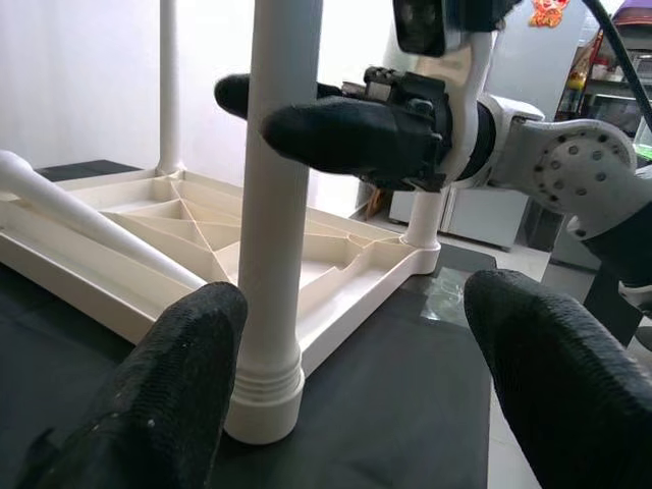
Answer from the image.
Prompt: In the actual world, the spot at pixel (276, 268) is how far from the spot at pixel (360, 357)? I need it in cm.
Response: 16.6 cm or so.

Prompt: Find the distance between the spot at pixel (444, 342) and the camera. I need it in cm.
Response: Looks like 39.3 cm.

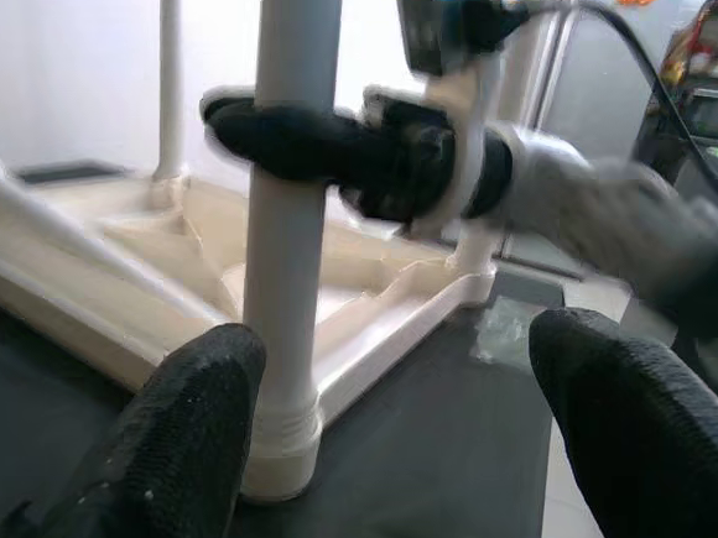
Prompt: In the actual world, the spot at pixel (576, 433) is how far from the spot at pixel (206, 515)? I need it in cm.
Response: 5.8 cm or so.

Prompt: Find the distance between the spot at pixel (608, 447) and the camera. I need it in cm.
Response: Looks like 7.4 cm.

